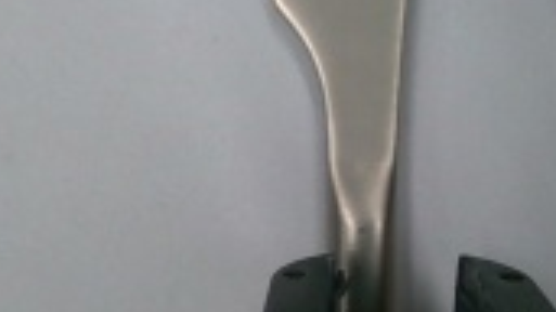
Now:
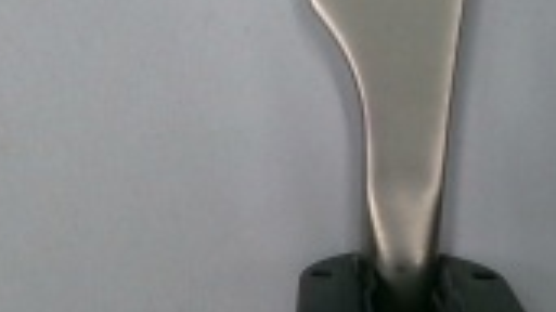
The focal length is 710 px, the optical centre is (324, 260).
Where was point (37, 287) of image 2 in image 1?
[44, 278]
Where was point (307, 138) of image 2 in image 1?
[273, 128]
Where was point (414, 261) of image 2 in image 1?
[376, 230]
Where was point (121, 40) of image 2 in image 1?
[108, 56]
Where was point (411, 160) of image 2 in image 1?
[365, 140]
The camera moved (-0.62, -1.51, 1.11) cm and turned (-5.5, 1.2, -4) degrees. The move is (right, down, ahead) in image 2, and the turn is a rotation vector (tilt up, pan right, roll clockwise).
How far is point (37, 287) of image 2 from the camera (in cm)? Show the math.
Match in image 1: (44, 278)
Lens distortion: small
With the camera's turn undone = (44, 278) rotated by (5.5, -1.2, 4) degrees = (27, 189)
Parallax in y = 189 - 287 = -98 px
Pixels from centre = 189 - 260 = -71 px
Depth = (focal length · move down - pixels from centre · move ahead) / parallax = (710 · (-1.51) - (-71) · 1.11) / (-98) = (-1072.1 - (-78.81)) / (-98) = -993.29 / (-98) = 10.1 cm
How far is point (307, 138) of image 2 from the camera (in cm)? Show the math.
Match in image 1: (273, 128)
Lens distortion: small
With the camera's turn undone = (273, 128) rotated by (5.5, -1.2, 4) degrees = (269, 52)
Parallax in y = 52 - 138 = -86 px
Pixels from centre = 52 - 260 = -208 px
Depth = (focal length · move down - pixels from centre · move ahead) / parallax = (710 · (-1.51) - (-208) · 1.11) / (-86) = (-1072.1 - (-230.88)) / (-86) = -841.22 / (-86) = 9.8 cm
